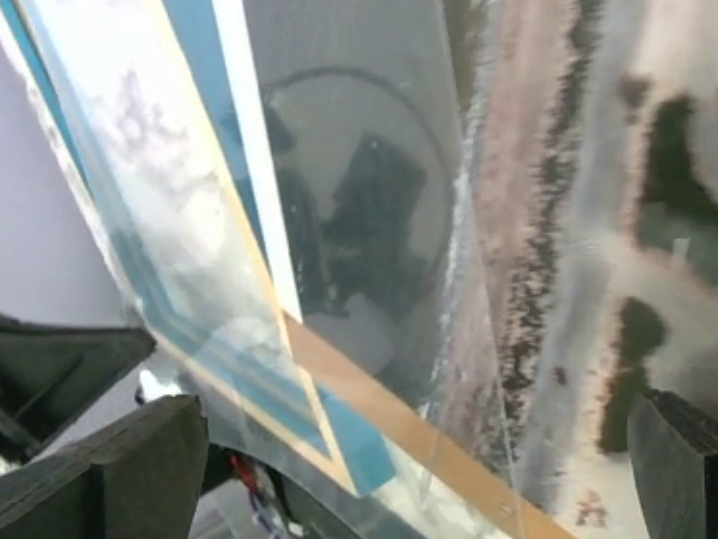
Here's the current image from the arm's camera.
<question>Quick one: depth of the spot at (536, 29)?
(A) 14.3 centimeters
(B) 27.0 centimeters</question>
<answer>(A) 14.3 centimeters</answer>
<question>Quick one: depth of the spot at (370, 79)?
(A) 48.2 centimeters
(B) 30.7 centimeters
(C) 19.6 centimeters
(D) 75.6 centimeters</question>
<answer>(C) 19.6 centimeters</answer>
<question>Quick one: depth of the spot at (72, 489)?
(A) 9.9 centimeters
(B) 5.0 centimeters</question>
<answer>(A) 9.9 centimeters</answer>
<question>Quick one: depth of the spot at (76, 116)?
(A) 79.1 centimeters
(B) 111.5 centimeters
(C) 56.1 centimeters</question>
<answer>(C) 56.1 centimeters</answer>
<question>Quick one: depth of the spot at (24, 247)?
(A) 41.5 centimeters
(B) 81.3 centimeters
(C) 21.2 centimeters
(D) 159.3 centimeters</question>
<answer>(B) 81.3 centimeters</answer>
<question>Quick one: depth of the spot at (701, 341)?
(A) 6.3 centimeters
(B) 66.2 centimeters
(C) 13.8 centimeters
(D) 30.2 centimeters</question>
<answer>(C) 13.8 centimeters</answer>
